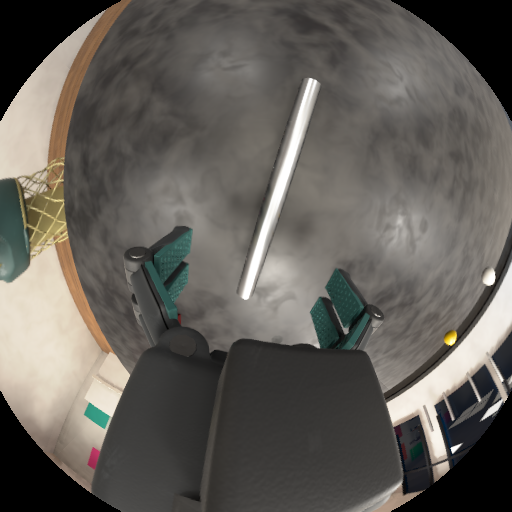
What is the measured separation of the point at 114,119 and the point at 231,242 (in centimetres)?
22.7

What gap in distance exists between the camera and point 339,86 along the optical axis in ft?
0.334

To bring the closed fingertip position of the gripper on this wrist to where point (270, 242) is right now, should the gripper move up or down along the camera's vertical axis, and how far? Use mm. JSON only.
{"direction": "up", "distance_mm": 29}

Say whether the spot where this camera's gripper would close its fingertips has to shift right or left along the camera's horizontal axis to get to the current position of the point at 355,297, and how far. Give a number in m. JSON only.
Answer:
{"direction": "right", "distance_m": 0.061}

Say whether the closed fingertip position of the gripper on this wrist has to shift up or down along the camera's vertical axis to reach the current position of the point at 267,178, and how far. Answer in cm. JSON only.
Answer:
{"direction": "up", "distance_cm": 9.0}

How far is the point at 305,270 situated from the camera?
7.87 inches

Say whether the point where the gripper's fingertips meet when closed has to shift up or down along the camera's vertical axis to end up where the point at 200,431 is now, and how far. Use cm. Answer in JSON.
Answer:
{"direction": "down", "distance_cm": 2.2}

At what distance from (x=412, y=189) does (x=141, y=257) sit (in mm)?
273

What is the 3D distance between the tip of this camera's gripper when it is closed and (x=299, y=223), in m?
0.077

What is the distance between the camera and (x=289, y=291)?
0.215 m

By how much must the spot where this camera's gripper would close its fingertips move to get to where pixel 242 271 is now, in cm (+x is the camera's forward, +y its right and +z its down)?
(5.7, -1.7, 0.1)

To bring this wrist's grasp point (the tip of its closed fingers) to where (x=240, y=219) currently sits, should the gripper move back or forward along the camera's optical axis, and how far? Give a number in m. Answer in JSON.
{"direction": "forward", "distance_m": 0.040}

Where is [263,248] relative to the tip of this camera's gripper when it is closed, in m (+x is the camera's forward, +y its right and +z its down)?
(0.033, 0.005, -0.023)

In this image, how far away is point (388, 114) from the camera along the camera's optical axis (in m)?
0.107

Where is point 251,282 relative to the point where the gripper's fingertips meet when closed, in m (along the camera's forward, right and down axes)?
(0.052, -0.007, 0.013)

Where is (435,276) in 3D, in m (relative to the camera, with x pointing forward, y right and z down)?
(0.198, 0.333, 0.038)

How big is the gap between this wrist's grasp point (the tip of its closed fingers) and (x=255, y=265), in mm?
42

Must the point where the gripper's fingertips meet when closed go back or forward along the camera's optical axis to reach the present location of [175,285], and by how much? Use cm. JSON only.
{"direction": "back", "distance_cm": 2.5}

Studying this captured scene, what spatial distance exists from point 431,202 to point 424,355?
639 mm

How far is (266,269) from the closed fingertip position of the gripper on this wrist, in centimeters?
6.7
